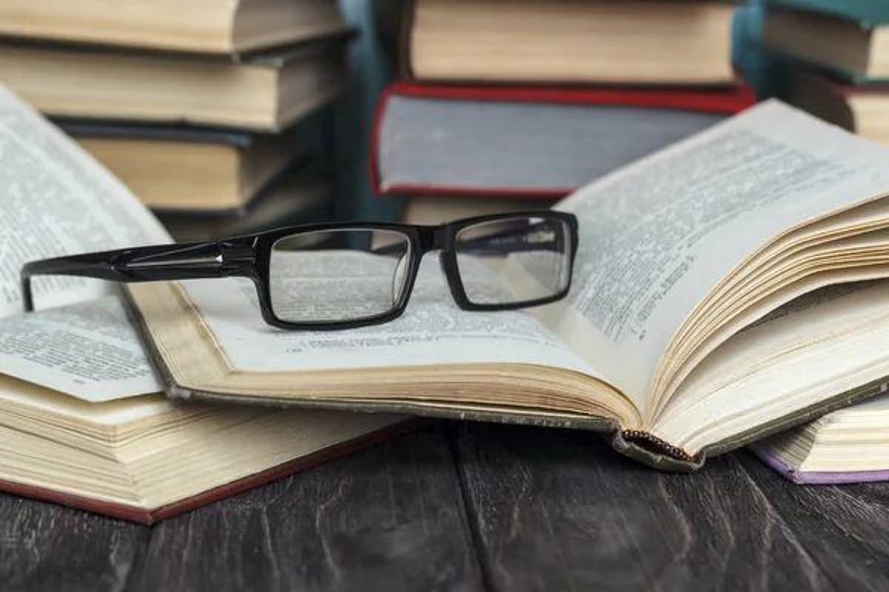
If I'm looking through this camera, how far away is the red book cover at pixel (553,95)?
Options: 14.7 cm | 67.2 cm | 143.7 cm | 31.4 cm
67.2 cm
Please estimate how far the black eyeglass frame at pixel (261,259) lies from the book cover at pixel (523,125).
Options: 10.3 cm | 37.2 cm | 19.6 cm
19.6 cm
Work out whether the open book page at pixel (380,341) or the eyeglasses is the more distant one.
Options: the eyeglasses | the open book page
the eyeglasses
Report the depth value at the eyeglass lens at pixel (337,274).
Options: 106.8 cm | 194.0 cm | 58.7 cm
58.7 cm
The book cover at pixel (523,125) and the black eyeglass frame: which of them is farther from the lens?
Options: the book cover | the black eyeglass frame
the book cover
